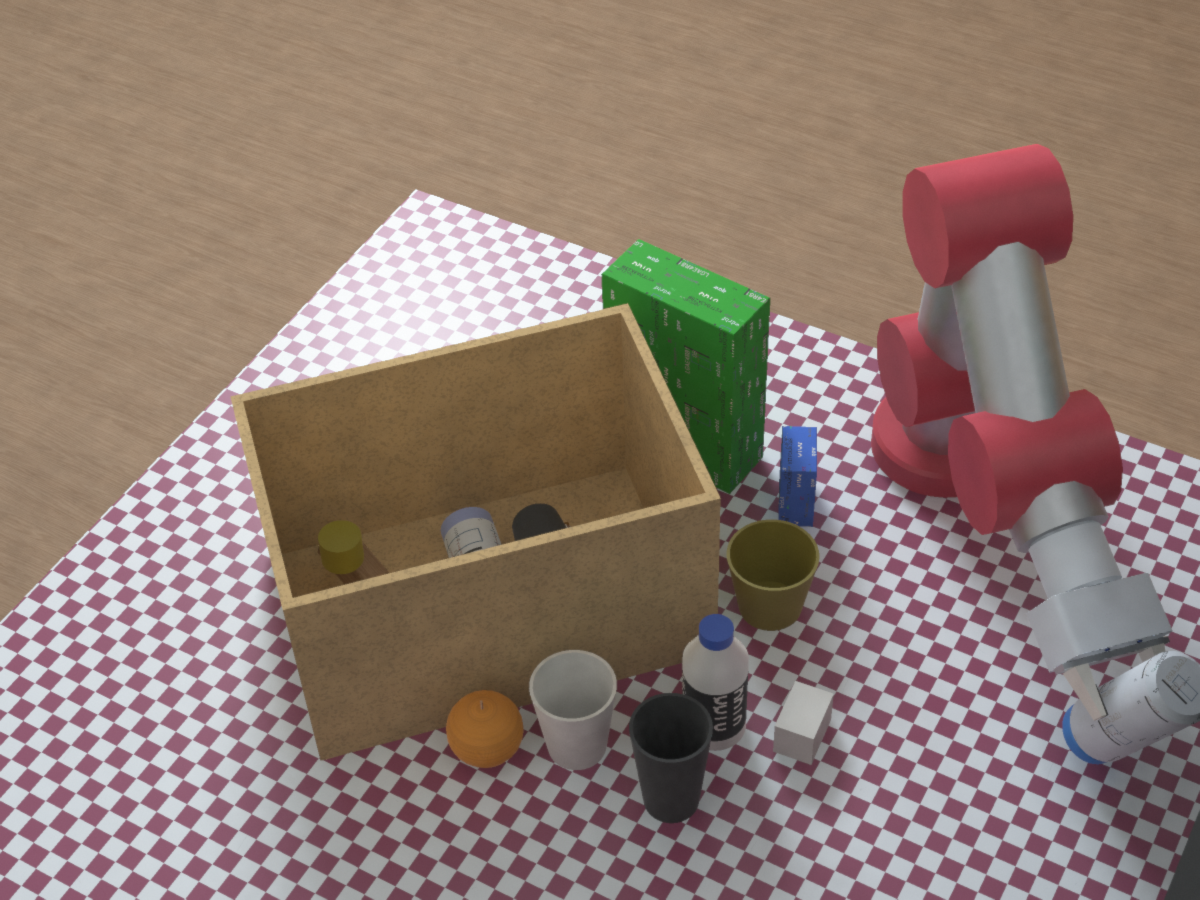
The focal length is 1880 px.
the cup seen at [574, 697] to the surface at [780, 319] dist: 1.9ft
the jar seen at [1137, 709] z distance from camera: 5.1ft
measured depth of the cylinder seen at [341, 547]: 5.7ft
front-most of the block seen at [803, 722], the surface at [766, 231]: The block seen at [803, 722]
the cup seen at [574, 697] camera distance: 5.6ft
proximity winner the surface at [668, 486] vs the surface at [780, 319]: The surface at [668, 486]
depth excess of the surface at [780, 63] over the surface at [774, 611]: 7.3ft
